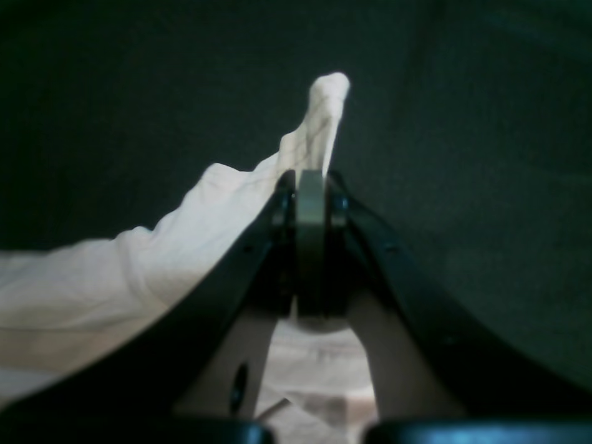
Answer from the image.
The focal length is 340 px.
Operator: What's the depth of the T-shirt at [73, 290] in this frame in mm?
Robot: 229
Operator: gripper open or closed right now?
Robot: closed, fingers together
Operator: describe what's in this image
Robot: A dark gripper is holding a crumpled piece of white fabric over a dark, nearly black surface.
Operator: Please tell me the depth of pixel [573, 284] as seen from the camera. Report lengths in mm.
Robot: 232
Operator: Depth estimate for pixel [493, 203], please. Report lengths in mm.
Robot: 236
Operator: Depth to pixel [494, 30], please. Report lengths in mm.
Robot: 238
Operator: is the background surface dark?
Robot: Yes, it's nearly black.
